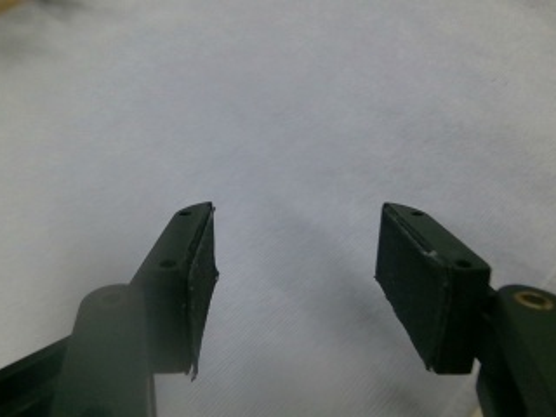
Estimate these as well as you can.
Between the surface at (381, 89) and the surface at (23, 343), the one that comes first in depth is the surface at (23, 343).
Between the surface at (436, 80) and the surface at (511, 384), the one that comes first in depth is the surface at (511, 384).
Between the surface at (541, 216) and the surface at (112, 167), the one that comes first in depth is the surface at (541, 216).
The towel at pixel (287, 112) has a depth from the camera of 0.19m.
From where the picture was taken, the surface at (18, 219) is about 0.18m away.
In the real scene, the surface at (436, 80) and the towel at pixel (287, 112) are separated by 0.07m, point to point.
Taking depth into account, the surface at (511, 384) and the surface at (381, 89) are 0.15m apart.
